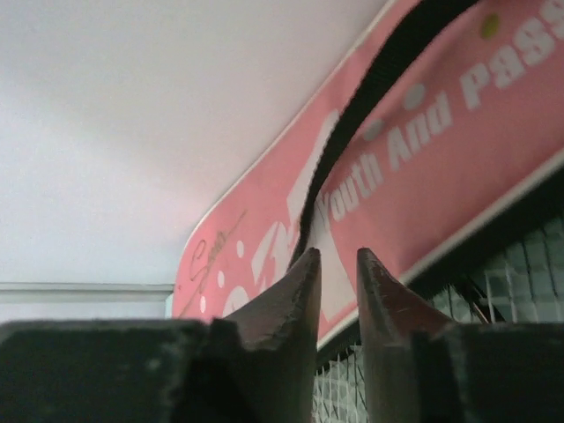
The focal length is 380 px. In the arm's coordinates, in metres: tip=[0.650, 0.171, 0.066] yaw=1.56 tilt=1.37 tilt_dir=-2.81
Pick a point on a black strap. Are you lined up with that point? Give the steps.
Black strap: at (370, 92)
Going straight down, the gripper lands at: (380, 262)
Error right in the picture ≈ 0.011 m (measured parallel to the ground, though from here the point appears left of the landing spot)
Error up in the picture ≈ 0.073 m
Picture right, in the arm's axes = (cos(yaw), sin(yaw)) = (cos(1.56), sin(1.56)) = (0.011, 1.000)
Picture up, in the arm's axes = (-sin(yaw), cos(yaw)) = (-1.000, 0.011)
Move = error right × picture right + error up × picture up = 0.011 × (0.011, 1.000) + 0.073 × (-1.000, 0.011) = (-0.073, 0.012) m
New position = tip + move = (0.650, 0.171) + (-0.073, 0.012) = (0.577, 0.183) m
Distance to move = √((-0.073)² + 0.012²) = 0.074 m
Lined up (within 0.02 m)? 0.074 ≥ 0.02, so no
